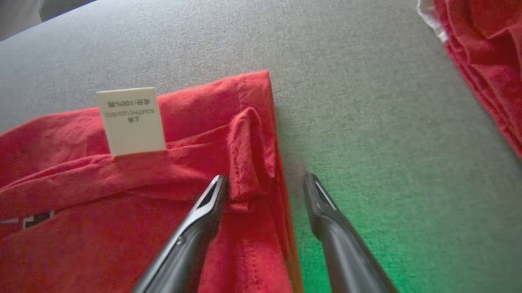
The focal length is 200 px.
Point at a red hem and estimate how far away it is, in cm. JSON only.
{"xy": [248, 154], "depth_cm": 9.4}
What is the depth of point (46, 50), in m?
0.20
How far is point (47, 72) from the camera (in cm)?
18.1
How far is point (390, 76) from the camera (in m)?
0.12
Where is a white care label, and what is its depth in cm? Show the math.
Pixel: (130, 120)
Opposite edges: (125, 89), (135, 153)
Size in pixels = √((135 − 125)² + (153 − 89)²) = 65 px
True size ≈ 3.2 cm
Depth = focal length × true size / size in pixels = 200 × 3.2 / 65 = 9.8 cm
